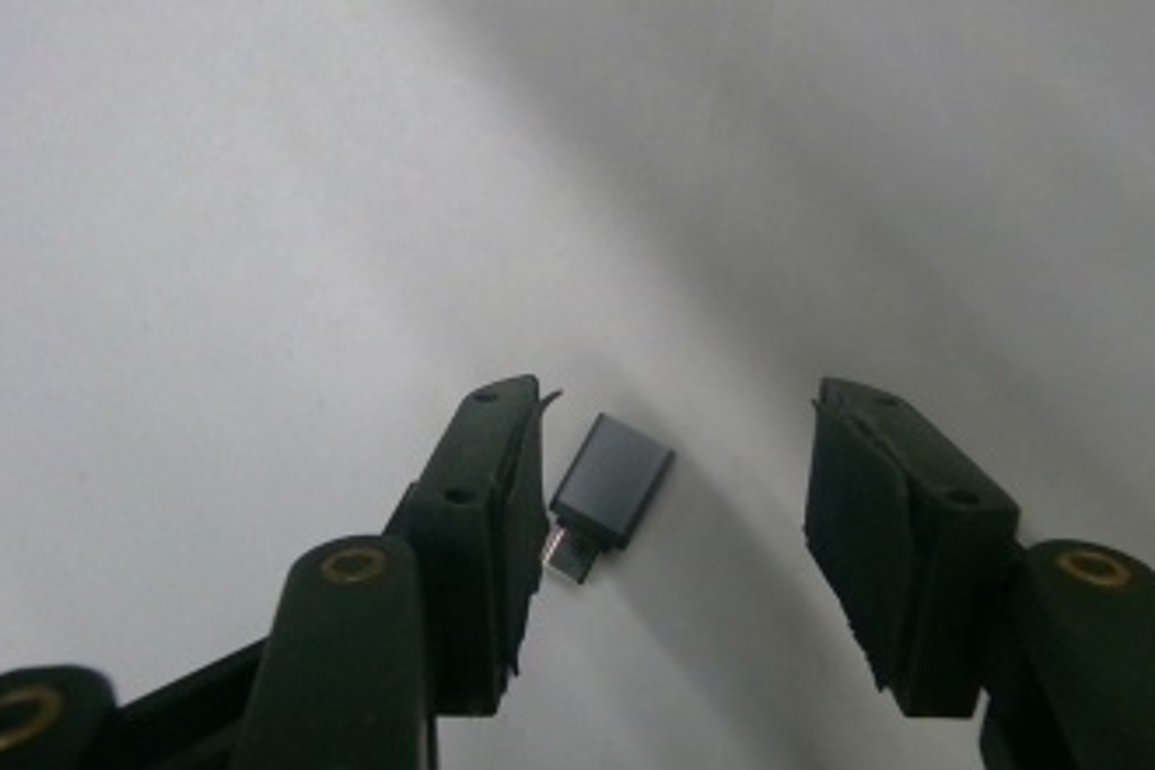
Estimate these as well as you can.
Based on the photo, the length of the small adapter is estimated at 2.7 cm.
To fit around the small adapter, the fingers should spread 1.4 cm.
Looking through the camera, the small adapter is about 12.5 cm away.
